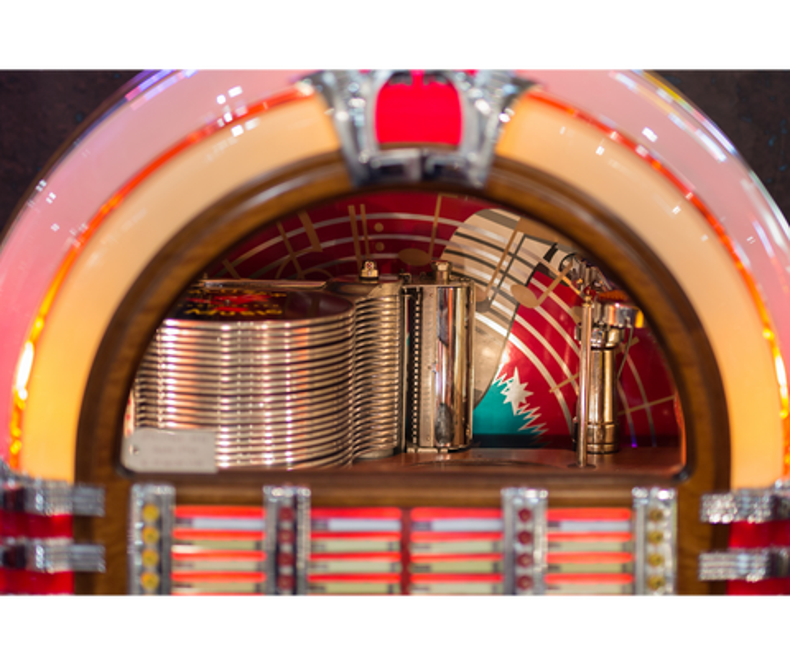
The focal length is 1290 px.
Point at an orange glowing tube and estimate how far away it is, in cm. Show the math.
Location: (94, 229)
Edge pixels: (9, 463), (295, 88)
Size in pixels = sqrt((295 - 9)^2 + (463 - 88)^2) = 472 px
Physical size ≈ 42.9 cm
Distance = focal length * physical size / size in pixels = 1290 * 42.9 / 472 = 117.2 cm
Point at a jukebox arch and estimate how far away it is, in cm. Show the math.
Location: (323, 178)
Edge pixels: (73, 264), (731, 264)
Size in pixels = 731 - 73 = 658 px
Physical size ≈ 59.6 cm
Distance = focal length * physical size / size in pixels = 1290 * 59.6 / 658 = 116.8 cm
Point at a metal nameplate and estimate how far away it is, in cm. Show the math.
Location: (170, 452)
Edge pixels: (124, 450), (214, 453)
Size in pixels = sqrt((214 - 124)^2 + (453 - 450)^2) = 90 px
Physical size ≈ 8.5 cm
Distance = focal length * physical size / size in pixels = 1290 * 8.5 / 90 = 121.8 cm
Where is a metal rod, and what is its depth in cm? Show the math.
Location: (585, 381)
Edge pixels: (581, 468), (588, 295)
Size in pixels = sqrt((588 - 581)^2 + (468 - 295)^2) = 173 px
Physical size ≈ 18.4 cm
Distance = focal length * physical size / size in pixels = 1290 * 18.4 / 173 = 137.2 cm
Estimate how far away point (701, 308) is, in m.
1.18
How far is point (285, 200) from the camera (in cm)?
117.0
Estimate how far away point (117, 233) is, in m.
1.17
